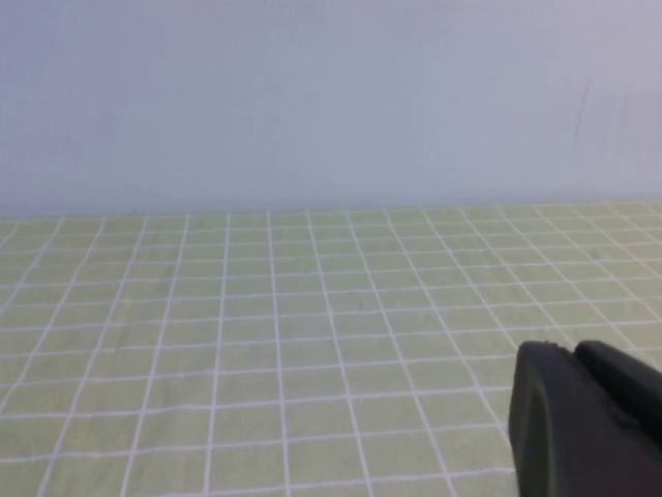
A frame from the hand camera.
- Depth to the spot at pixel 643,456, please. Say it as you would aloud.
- eight centimetres
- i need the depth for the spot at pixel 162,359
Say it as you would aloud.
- fifty centimetres
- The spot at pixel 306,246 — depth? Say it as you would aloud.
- sixty-nine centimetres
